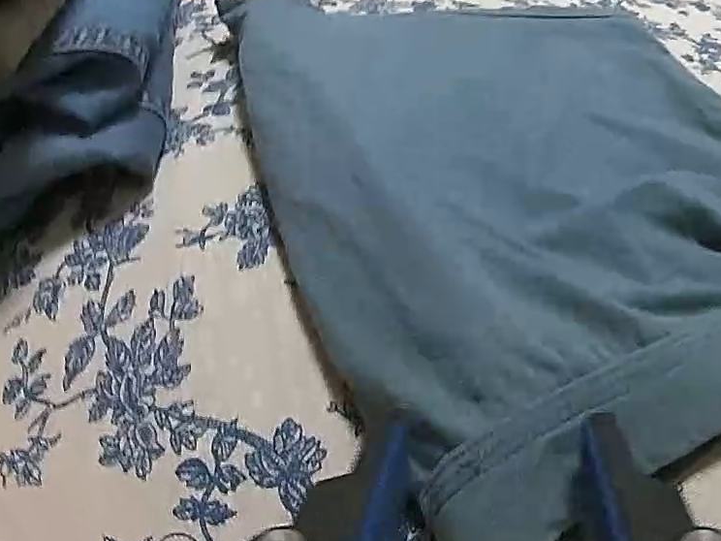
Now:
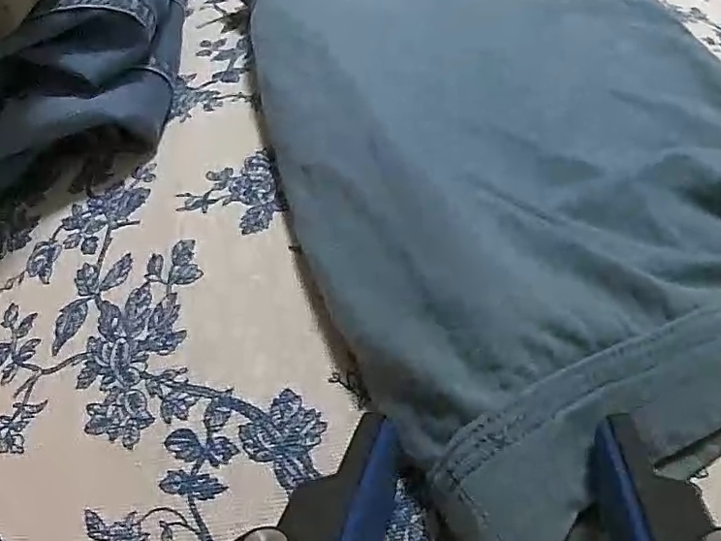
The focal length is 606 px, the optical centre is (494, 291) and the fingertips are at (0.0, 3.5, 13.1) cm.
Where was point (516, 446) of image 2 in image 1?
[496, 471]
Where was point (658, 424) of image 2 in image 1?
[637, 444]
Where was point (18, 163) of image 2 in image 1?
[20, 202]
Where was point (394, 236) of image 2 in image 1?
[379, 267]
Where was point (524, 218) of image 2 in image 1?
[504, 249]
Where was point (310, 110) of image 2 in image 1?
[295, 139]
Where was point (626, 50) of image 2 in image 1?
[606, 73]
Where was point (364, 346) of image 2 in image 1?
[355, 377]
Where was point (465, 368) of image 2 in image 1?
[448, 398]
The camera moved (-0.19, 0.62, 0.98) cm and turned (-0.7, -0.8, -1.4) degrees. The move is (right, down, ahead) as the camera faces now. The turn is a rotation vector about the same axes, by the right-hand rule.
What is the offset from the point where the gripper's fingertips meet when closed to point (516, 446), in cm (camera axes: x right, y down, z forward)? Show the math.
Same point in image 1: (496, 471)
Lens distortion: too large to triangulate
Depth ≈ 11.6 cm
Right of the camera = (x - centre x) * depth / focal length = (516 - 494) * 11.6 / 606 = 0.4 cm
Down from the camera = (y - centre y) * depth / focal length = (446 - 291) * 11.6 / 606 = 3.0 cm
From the fingertips = (right, down, depth) - fingertips = (0.4, 3.0, 11.6) - (0.0, 3.5, 13.1) = (0.4, -0.5, -1.5) cm
Would the fingertips close on that exact spot? yes
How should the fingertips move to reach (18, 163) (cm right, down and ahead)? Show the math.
Same point in image 1: (20, 202)
Lens distortion: too large to triangulate
Depth ≈ 15.6 cm
Right of the camera ≈ -16.3 cm
Down from the camera ≈ -4.4 cm
From the fingertips = (right, down, depth) - fingertips = (-16.3, -4.4, 15.6) - (0.0, 3.5, 13.1) = (-16.3, -7.9, 2.5) cm
Would the fingertips close on that exact spot? no
